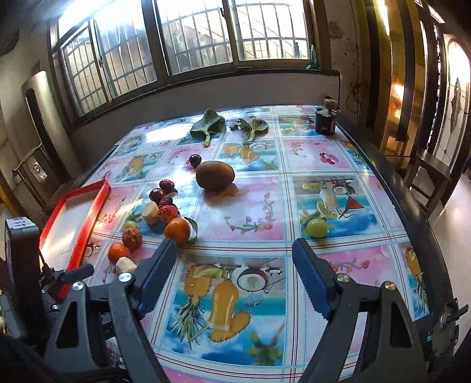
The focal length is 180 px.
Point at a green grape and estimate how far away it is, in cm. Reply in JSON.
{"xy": [316, 227], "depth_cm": 19.9}
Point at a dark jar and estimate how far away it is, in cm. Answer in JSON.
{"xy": [325, 121], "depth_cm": 37.4}
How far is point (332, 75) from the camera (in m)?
0.956
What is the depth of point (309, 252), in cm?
9.2
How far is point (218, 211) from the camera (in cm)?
26.4
